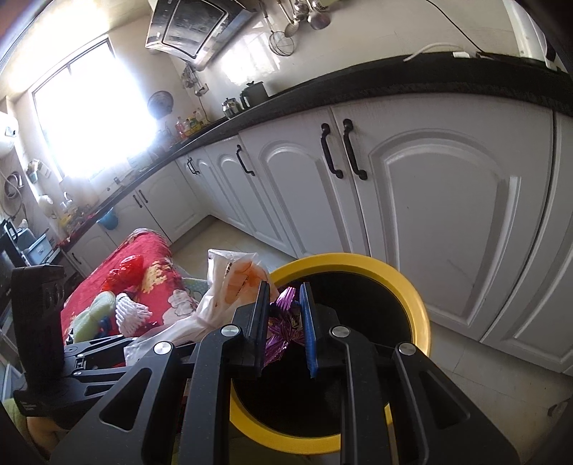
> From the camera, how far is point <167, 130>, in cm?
182.1 cm
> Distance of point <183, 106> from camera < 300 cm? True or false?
True
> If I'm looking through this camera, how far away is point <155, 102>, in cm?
165.8 cm
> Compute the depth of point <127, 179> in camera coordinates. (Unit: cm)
168.3 cm
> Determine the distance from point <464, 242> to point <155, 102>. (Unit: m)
2.545 m
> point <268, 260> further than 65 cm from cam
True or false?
True
